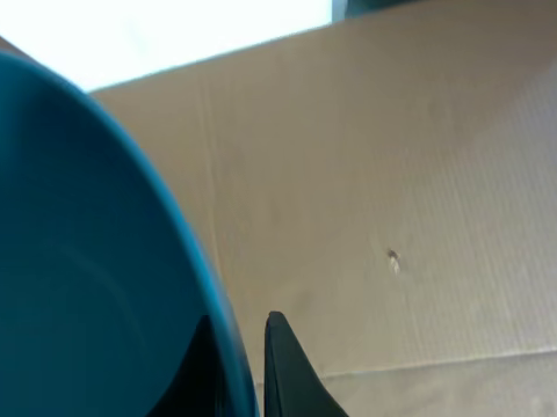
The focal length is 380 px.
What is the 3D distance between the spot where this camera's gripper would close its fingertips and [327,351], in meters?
0.34

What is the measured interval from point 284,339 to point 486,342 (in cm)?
37.8

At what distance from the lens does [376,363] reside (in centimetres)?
39.6

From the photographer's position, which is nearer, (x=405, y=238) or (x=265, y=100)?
(x=405, y=238)

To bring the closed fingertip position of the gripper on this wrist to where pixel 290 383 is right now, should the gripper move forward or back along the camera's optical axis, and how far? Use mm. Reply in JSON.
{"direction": "back", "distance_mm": 29}

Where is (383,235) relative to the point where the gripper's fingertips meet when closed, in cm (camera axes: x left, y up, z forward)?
(-11.9, 0.5, 31.6)

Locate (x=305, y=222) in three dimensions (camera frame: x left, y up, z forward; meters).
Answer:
(-0.030, -0.016, 0.425)

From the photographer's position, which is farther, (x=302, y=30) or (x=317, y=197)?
(x=302, y=30)

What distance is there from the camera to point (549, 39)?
0.41m

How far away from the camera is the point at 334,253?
0.42 metres

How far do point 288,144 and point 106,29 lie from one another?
0.780 ft

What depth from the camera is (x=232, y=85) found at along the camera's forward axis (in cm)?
46.4

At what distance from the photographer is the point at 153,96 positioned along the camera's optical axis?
0.48m

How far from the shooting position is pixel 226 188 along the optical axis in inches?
17.55

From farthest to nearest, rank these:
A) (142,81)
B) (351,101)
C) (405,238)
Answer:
1. (142,81)
2. (351,101)
3. (405,238)

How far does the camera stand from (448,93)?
0.42 meters

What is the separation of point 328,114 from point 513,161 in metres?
0.19

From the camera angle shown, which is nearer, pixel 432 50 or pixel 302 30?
pixel 432 50

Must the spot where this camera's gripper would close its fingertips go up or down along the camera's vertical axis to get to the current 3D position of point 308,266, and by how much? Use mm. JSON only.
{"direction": "down", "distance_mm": 30}

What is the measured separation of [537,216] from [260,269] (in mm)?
285

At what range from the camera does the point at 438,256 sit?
399 mm

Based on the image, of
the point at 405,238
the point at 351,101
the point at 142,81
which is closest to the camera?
the point at 405,238

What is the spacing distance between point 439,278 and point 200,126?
32.0 centimetres

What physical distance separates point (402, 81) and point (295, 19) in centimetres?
14.3

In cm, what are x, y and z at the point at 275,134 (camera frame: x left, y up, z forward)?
(0.4, 8.7, 44.5)

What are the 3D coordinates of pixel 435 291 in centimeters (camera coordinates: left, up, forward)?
(-15.9, -8.4, 39.6)

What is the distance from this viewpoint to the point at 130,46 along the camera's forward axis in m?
0.43
